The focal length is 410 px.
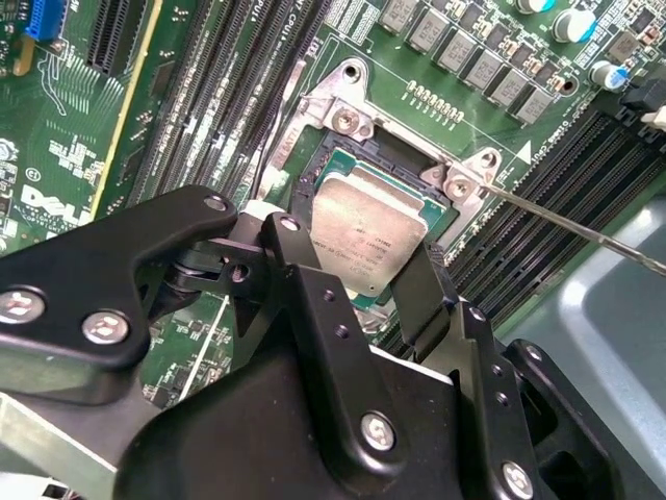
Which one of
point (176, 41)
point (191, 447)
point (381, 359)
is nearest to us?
point (191, 447)

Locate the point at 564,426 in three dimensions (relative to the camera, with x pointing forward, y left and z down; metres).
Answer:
(0.097, -0.055, 0.043)

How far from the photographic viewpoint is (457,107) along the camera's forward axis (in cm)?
13.5

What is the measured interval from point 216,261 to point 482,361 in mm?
69

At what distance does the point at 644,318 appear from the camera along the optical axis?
0.141m

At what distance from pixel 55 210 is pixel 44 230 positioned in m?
0.012

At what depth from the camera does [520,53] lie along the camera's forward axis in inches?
4.95

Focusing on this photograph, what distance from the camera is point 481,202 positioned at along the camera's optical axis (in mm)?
151

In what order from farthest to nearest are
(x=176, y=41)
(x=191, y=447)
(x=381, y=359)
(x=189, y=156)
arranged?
(x=189, y=156), (x=176, y=41), (x=381, y=359), (x=191, y=447)

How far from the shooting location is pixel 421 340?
127 millimetres

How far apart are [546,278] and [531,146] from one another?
0.058m

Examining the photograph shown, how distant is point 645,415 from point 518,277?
0.201ft

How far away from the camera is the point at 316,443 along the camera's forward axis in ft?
0.207

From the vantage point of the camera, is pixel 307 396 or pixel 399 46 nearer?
pixel 307 396

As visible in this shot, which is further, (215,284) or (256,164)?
(256,164)

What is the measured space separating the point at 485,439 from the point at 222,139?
0.116 metres

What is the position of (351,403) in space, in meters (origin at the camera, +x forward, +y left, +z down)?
(0.065, -0.003, 0.025)

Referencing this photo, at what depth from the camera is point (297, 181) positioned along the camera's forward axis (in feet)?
0.470

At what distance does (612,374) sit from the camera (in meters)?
0.140

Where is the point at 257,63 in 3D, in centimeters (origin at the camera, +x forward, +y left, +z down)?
(12.7, 2.3, -5.7)

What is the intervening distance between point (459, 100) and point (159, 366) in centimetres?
17.7

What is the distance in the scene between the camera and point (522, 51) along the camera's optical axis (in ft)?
0.412

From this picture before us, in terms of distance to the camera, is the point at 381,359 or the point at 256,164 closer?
the point at 381,359
